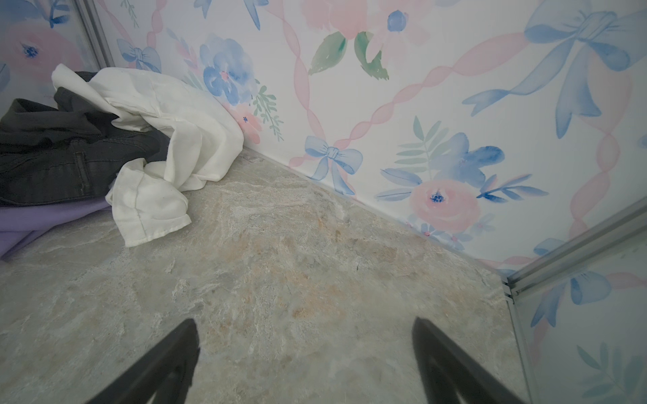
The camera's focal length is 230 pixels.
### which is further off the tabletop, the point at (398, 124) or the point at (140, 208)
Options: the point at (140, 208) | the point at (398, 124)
the point at (398, 124)

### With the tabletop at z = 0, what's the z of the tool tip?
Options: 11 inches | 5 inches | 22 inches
11 inches

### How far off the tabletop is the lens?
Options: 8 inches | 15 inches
15 inches

